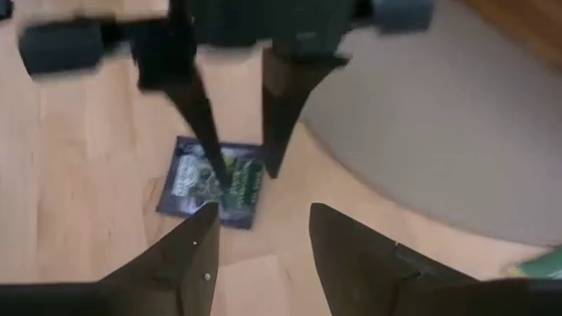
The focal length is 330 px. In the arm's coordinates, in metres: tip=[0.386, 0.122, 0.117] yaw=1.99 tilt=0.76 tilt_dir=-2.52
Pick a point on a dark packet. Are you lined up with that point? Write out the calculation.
Dark packet: at (186, 183)
Where the gripper would land, going straight down: (289, 256)
Gap right in the picture ≈ -0.076 m
Gap up in the picture ≈ 0.057 m
Picture right, in the arm's axes = (cos(yaw), sin(yaw)) = (cos(1.99), sin(1.99)) = (-0.407, 0.913)
Picture up, in the arm's axes = (-sin(yaw), cos(yaw)) = (-0.913, -0.407)
Move = gap right * picture right + gap up * picture up = -0.076 * (-0.407, 0.913) + 0.057 * (-0.913, -0.407) = (-0.021, -0.093) m
Target = tip + move = (0.386, 0.122) + (-0.021, -0.093) = (0.365, 0.029) m
Length of the move = sqrt((-0.021)^2 + (-0.093)^2) = 0.095 m
Lined up (within 0.02 m)? 0.095 >= 0.02, so no
